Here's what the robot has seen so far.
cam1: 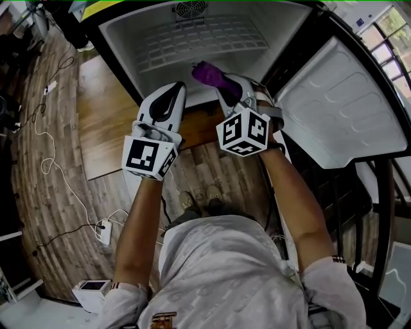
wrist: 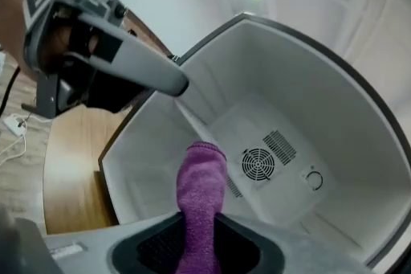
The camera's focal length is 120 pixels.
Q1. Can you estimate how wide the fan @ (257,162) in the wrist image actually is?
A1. Approximately 83 millimeters.

